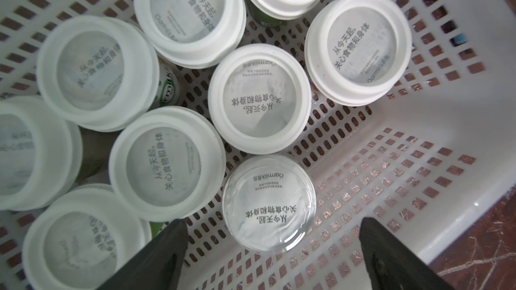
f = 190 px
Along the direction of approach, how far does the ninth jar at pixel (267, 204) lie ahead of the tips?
Estimated 4.3 cm.
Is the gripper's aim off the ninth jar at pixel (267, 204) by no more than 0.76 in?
No
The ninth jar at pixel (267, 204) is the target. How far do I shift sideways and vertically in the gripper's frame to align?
Move 0.4 cm to the left and 3.6 cm down.
